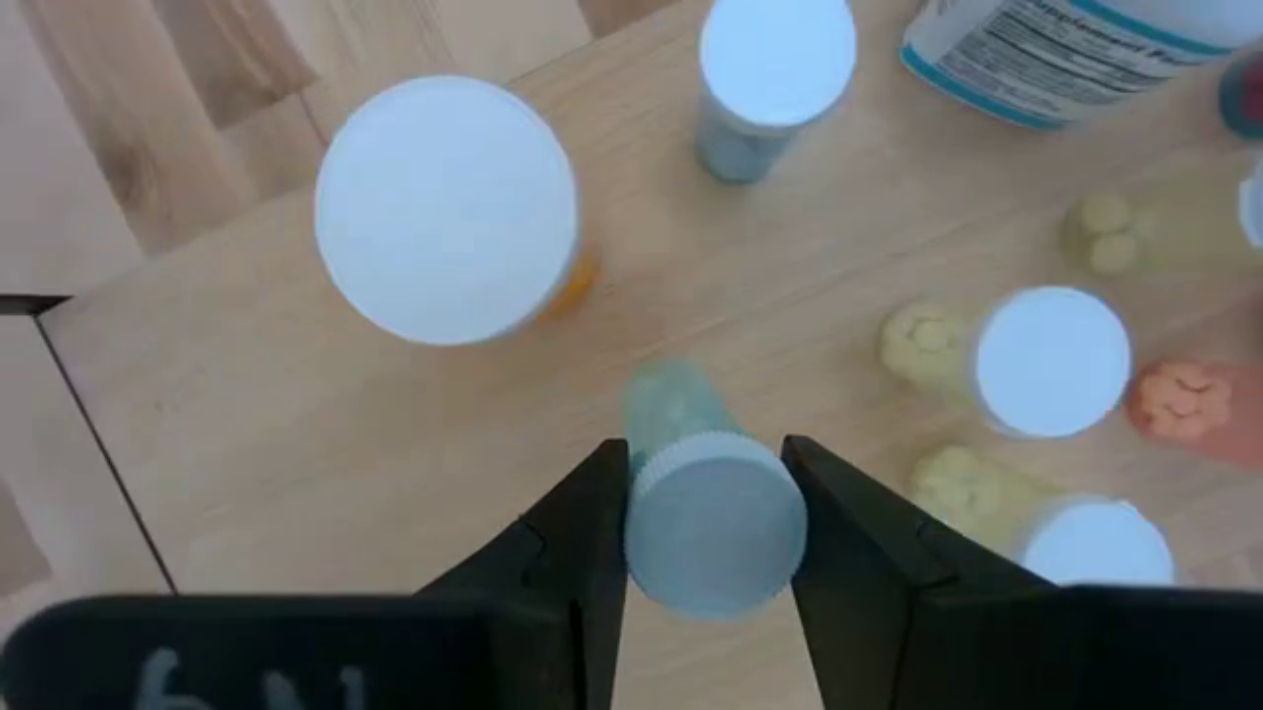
which farther the pink bottle @ (x=1194, y=401) vs the wide white cap @ (x=445, y=186): pink bottle
estimated width of the wide white cap @ (x=445, y=186) (m): 0.044
